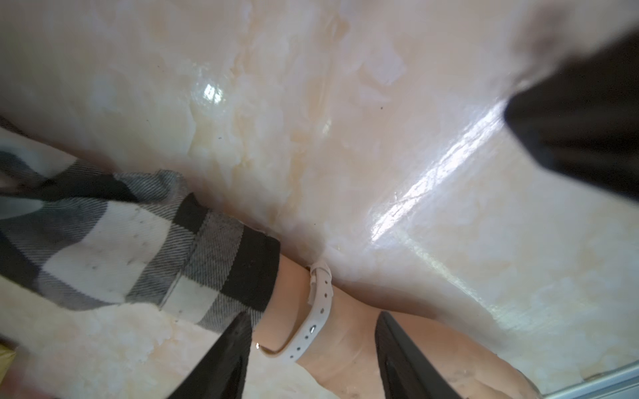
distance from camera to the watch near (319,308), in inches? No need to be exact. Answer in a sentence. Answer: The watch near (319,308) has a depth from the camera of 5 inches.
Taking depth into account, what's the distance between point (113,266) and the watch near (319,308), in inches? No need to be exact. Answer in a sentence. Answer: Point (113,266) and the watch near (319,308) sit about 4 inches from each other.
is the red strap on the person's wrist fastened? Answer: The strap on the wrist is white, not red.
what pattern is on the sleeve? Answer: black, grey and white checks
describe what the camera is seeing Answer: A person's forearm and hand over a glossy marbled tile surface, with a checked sleeve and a band on the wrist, dark gripper fingers at the bottom edge and a blurry dark shape at the upper right.
